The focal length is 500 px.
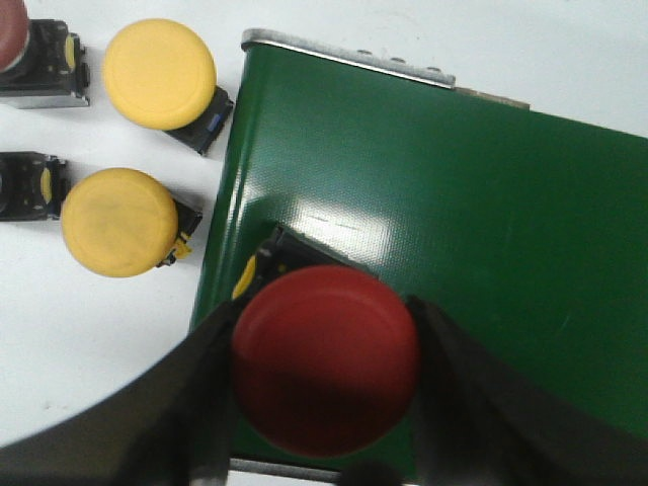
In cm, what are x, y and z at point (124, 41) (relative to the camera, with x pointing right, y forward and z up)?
(-6.8, 17.2, 6.2)

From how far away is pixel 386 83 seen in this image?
0.616 feet

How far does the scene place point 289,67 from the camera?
0.18 metres

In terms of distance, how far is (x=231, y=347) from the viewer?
0.09 metres

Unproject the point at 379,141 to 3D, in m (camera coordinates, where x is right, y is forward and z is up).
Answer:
(0.021, 0.189, 0.031)

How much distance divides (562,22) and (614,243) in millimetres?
139

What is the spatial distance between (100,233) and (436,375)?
129mm

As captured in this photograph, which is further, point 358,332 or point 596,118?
point 596,118

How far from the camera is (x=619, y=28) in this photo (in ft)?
0.92

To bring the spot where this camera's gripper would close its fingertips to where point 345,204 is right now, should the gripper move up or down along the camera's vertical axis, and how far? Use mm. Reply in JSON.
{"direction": "up", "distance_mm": 40}

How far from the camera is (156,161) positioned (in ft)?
0.81

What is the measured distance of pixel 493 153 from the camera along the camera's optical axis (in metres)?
0.19

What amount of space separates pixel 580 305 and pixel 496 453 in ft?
0.53

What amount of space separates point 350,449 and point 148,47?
144 millimetres

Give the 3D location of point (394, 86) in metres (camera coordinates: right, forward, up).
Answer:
(0.026, 0.188, 0.051)

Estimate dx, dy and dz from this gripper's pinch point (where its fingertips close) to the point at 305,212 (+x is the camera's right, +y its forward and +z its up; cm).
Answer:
(-0.7, 7.0, 3.7)

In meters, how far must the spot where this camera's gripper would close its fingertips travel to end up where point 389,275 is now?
0.08

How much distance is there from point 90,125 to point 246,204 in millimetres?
109

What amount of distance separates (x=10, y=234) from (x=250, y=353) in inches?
7.72

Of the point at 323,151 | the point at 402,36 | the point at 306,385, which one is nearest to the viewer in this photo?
the point at 306,385

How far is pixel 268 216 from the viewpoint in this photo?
184 millimetres

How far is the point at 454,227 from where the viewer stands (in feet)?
0.63

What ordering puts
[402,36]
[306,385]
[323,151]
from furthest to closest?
[402,36] → [323,151] → [306,385]

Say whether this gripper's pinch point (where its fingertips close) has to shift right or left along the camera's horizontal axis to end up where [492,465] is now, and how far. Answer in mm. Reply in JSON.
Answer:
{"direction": "right", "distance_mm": 21}

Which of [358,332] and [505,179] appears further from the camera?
[505,179]

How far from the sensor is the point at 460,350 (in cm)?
8.8

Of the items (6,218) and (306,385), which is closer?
(306,385)
